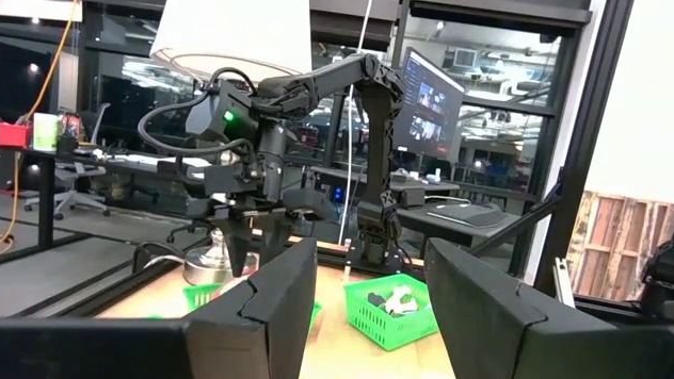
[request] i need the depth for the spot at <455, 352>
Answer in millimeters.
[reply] 83 mm.
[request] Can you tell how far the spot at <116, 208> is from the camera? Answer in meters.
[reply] 3.66 m.
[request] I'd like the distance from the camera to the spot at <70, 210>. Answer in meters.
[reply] 3.58 m.
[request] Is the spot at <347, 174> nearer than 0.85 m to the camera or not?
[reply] No.
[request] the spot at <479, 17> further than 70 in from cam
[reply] Yes.
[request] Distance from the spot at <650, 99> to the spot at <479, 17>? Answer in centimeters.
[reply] 160 cm.
